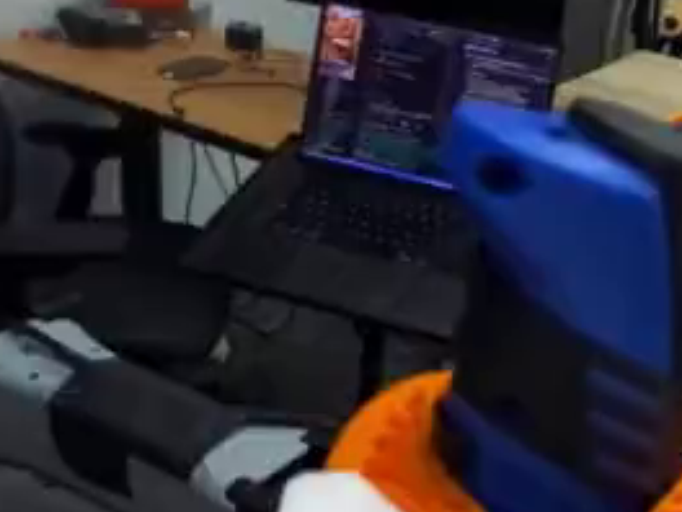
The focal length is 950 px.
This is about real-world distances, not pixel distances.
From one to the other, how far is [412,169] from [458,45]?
6.07 inches

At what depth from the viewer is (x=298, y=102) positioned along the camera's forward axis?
188.0 centimetres

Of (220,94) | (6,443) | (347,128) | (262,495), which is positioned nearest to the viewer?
(262,495)

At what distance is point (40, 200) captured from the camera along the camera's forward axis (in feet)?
7.465

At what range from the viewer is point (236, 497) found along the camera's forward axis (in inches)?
15.72

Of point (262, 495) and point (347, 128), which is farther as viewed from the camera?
point (347, 128)

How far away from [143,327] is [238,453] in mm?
1290

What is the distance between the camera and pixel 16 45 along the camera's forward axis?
207.8cm

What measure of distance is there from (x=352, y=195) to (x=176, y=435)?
731 mm

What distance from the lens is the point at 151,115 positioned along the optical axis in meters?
1.764

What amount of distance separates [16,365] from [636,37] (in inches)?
109.83

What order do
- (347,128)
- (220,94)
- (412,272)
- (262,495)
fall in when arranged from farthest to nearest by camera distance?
(220,94) → (347,128) → (412,272) → (262,495)

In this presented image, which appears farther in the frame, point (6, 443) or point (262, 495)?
point (6, 443)

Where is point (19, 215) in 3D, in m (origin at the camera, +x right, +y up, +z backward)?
(-0.679, 0.081, -2.265)

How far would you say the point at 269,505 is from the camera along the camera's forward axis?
390mm

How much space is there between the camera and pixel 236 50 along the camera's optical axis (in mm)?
2164

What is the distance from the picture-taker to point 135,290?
1.789 meters

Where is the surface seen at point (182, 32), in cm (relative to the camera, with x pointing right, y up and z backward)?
(-33.8, 49.4, -227.2)

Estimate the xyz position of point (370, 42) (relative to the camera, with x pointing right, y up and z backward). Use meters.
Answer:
(0.038, 0.250, -1.148)

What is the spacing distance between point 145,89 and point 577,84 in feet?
3.144

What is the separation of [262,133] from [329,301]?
737 mm

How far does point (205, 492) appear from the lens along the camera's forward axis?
16.20 inches

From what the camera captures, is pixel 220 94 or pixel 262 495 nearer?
pixel 262 495
